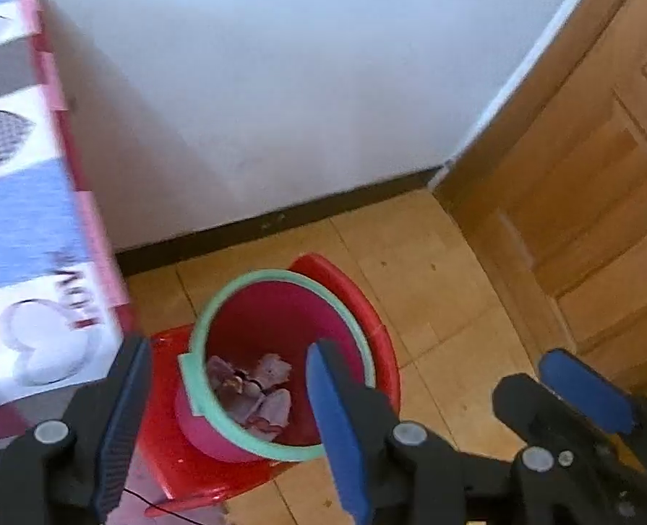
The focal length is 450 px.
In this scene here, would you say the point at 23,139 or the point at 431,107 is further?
the point at 431,107

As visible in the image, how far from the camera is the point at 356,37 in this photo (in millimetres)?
717

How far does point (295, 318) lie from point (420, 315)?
0.745 metres

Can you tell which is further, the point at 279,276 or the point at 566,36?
the point at 566,36

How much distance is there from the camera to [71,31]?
0.412 m

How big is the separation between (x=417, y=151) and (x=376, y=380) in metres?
0.884

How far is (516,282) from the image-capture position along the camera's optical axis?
4.768 feet

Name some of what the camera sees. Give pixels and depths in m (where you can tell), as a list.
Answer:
- pink bin [282, 367]: 0.732 m
- wooden door [629, 175]
- wooden floor [448, 291]: 1.431 m
- red stool [361, 313]: 0.643 m

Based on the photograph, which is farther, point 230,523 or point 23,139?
point 230,523

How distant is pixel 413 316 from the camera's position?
1.324 m

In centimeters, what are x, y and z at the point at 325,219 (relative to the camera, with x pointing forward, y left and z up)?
(136.3, -0.7, 13.2)

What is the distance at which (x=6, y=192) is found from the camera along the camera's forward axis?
0.218 meters

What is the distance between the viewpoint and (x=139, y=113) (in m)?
0.603

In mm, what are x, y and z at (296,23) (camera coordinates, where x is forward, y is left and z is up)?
(616, 29, 366)

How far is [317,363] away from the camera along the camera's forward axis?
0.112m

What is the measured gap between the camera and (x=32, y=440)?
0.065 metres

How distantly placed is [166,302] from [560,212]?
46.36 inches

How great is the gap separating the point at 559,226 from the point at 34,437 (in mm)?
1454
